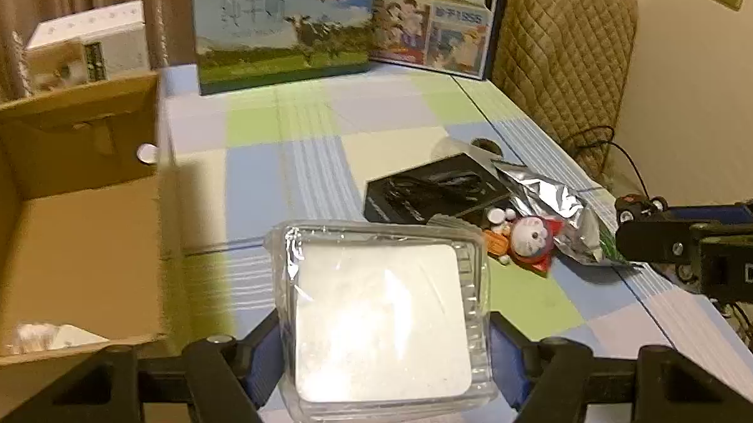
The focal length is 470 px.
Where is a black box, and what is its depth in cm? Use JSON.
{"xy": [455, 186], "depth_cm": 44.7}
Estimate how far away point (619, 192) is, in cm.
112.1
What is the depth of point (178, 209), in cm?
41.3
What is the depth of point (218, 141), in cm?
56.2
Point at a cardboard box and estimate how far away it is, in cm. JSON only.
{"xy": [274, 15], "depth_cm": 62.1}
